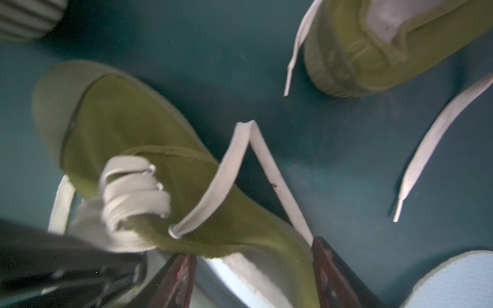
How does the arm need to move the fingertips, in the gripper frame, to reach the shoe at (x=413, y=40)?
3.7 inches right / 3.8 inches up / 2.1 inches forward
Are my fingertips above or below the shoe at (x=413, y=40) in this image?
below
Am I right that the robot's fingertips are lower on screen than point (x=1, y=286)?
no
